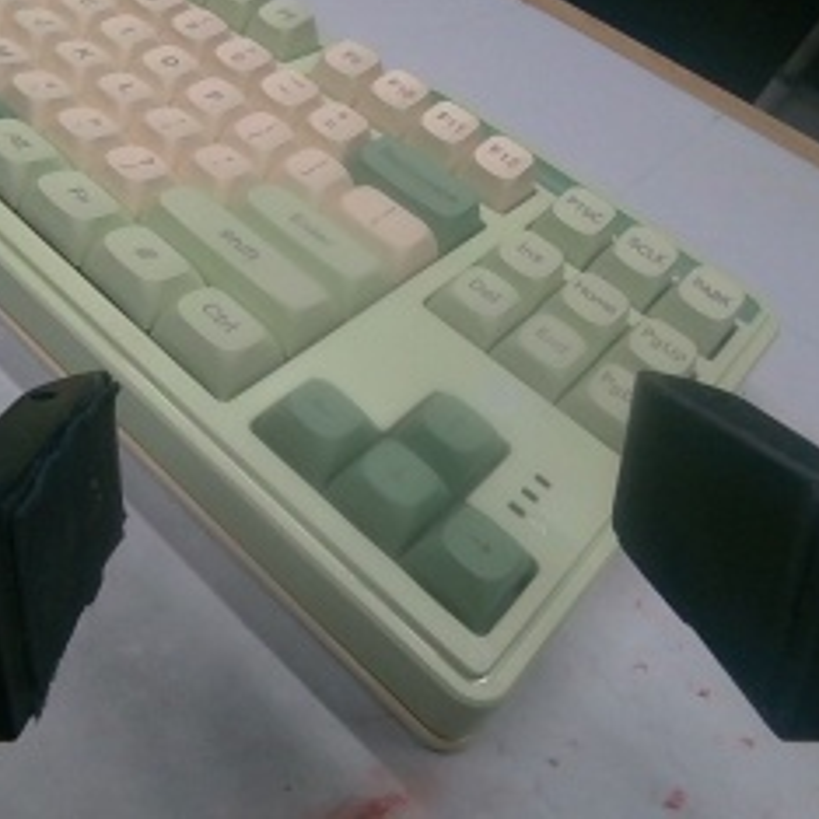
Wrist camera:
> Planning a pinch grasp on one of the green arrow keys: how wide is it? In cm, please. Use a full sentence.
The real width of one of the green arrow keys is roughly 1.6 cm.
